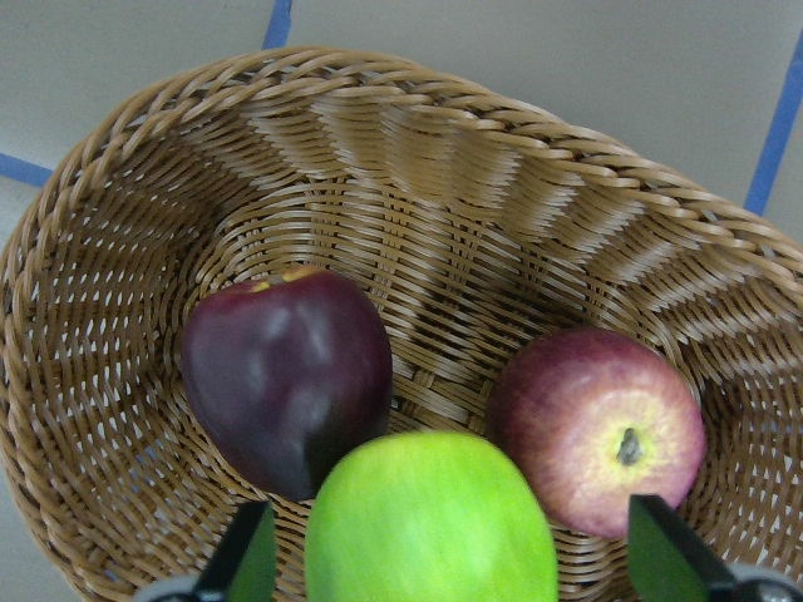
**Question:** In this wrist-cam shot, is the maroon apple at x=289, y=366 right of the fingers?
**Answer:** Nope.

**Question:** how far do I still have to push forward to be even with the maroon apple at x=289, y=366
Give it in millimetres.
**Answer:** 32

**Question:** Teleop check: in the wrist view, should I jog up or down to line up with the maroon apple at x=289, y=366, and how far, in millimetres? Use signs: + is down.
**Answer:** -34

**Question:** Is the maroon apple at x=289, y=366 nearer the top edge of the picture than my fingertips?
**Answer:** Yep.

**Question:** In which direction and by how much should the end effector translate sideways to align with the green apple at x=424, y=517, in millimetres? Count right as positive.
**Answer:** -7

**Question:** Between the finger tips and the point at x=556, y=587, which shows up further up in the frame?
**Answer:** The finger tips.

